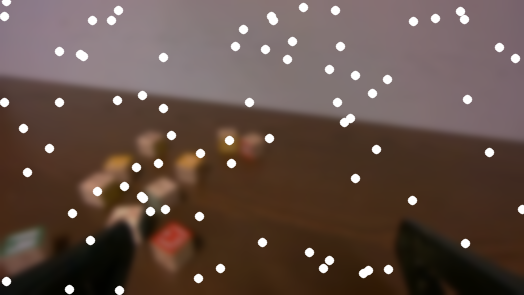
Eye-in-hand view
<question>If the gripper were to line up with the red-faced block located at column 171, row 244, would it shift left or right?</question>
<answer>left</answer>
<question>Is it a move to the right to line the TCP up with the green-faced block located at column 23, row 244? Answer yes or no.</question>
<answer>No.</answer>
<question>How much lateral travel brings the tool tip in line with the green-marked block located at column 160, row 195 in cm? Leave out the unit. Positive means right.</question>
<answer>-11.9</answer>
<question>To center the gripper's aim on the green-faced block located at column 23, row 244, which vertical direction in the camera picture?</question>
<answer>down</answer>
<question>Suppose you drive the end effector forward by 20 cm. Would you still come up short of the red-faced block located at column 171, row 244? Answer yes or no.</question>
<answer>No.</answer>
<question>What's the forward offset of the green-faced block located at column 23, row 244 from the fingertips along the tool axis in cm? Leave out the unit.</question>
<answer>11.8</answer>
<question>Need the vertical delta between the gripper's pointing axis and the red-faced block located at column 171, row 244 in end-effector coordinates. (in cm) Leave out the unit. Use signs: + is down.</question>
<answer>12.5</answer>
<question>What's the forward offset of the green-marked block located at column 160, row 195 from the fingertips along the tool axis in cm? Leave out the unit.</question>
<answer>19.2</answer>
